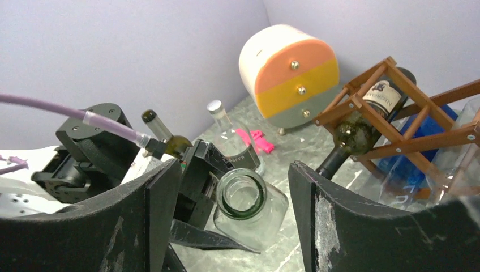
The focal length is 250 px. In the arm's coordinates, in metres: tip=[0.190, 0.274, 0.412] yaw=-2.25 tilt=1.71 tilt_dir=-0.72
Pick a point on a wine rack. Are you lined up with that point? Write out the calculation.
Wine rack: at (407, 147)
Spot straight below the gripper: (241, 177)
Offset right in the picture ≈ 0.195 m
Offset up in the picture ≈ 0.174 m
Picture right, in the arm's axes = (cos(yaw), sin(yaw)) = (cos(-2.25), sin(-2.25)) = (-0.628, -0.778)
Picture up, in the arm's axes = (-sin(yaw), cos(yaw)) = (0.778, -0.628)
Move = offset right × picture right + offset up × picture up = 0.195 × (-0.628, -0.778) + 0.174 × (0.778, -0.628) = (0.013, -0.261) m
New position = tip + move = (0.190, 0.274) + (0.013, -0.261) = (0.203, 0.013) m
Distance to move = √(0.013² + (-0.261)²) = 0.261 m
Lined up (within 0.02 m)? 0.261 ≥ 0.02, so no
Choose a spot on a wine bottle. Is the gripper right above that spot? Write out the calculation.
Wine bottle: at (179, 143)
Spot straight below the gripper: (241, 177)
Offset right in the picture ≈ -0.211 m
Offset up in the picture ≈ 0.284 m
Picture right, in the arm's axes = (cos(yaw), sin(yaw)) = (cos(-2.25), sin(-2.25)) = (-0.628, -0.778)
Picture up, in the arm's axes = (-sin(yaw), cos(yaw)) = (0.778, -0.628)
Move = offset right × picture right + offset up × picture up = -0.211 × (-0.628, -0.778) + 0.284 × (0.778, -0.628) = (0.353, -0.014) m
New position = tip + move = (0.190, 0.274) + (0.353, -0.014) = (0.543, 0.260) m
Distance to move = √(0.353² + (-0.014)²) = 0.353 m
Lined up (within 0.02 m)? 0.353 ≥ 0.02, so no
